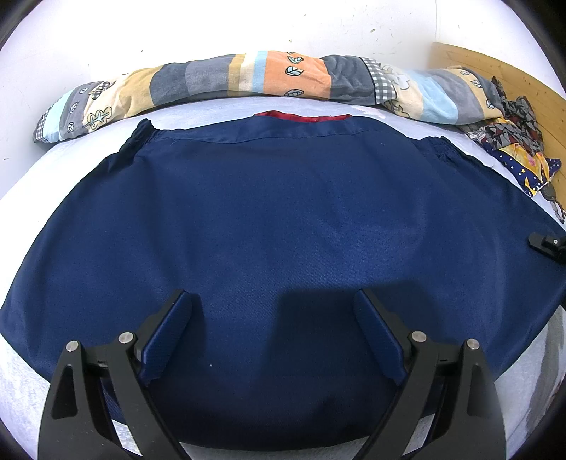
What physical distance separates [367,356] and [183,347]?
85 millimetres

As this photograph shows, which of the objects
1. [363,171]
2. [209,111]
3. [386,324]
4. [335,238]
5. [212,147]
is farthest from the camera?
[209,111]

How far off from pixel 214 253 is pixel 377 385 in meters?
0.109

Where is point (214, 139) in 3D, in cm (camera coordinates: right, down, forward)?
(-6.0, -9.6, 21.3)

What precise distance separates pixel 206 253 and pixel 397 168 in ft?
0.543

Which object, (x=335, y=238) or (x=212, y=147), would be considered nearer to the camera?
(x=335, y=238)

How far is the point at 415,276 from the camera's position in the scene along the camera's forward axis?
0.353 feet

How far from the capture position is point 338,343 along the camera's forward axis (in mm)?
87

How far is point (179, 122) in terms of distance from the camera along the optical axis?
0.369 metres

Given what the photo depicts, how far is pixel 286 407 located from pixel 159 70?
0.681 m

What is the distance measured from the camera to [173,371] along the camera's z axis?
0.076 m

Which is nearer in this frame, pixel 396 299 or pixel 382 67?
pixel 396 299

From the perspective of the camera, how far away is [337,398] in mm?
69

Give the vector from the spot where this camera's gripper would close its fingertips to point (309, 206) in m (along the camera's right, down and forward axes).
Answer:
(0.025, -0.050, 0.008)

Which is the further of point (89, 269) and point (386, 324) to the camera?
point (89, 269)

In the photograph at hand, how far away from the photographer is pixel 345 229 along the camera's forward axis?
0.416 ft

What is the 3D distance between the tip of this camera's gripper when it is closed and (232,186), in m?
0.074

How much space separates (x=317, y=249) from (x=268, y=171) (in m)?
0.074

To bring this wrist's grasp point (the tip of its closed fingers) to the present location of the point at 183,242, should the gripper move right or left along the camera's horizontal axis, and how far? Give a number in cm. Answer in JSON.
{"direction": "left", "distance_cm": 5.3}

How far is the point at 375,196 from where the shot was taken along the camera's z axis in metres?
0.144

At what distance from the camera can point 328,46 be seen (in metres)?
0.722

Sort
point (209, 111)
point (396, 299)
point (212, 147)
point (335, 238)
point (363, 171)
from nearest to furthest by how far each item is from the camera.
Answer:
point (396, 299), point (335, 238), point (363, 171), point (212, 147), point (209, 111)

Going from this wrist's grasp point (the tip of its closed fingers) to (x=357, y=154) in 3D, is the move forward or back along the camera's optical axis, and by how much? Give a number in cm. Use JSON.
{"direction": "forward", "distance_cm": 4.7}

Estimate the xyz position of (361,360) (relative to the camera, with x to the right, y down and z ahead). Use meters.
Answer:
(0.042, 0.060, 0.081)

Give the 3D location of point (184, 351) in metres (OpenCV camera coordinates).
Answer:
(-0.040, 0.056, 0.082)

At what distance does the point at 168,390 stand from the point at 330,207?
0.139 metres

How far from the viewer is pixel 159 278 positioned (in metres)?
0.106
